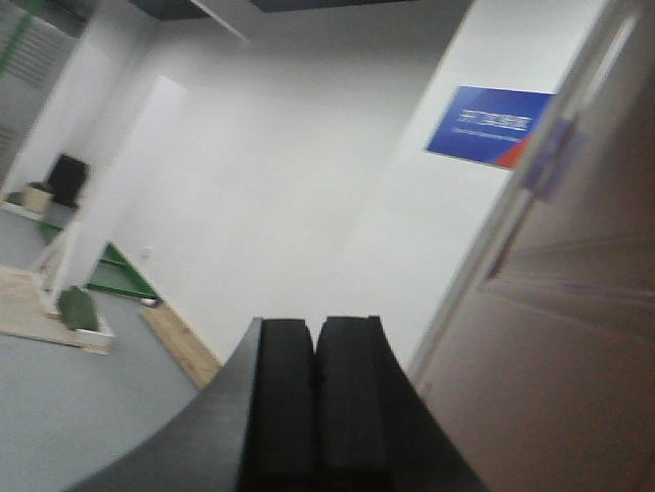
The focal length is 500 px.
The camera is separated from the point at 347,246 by 2.57 m.
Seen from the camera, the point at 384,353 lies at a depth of 0.10 m.
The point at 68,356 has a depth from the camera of 2.92 m.
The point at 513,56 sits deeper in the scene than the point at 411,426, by 2.17 m.
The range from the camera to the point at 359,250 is 2.50 m.
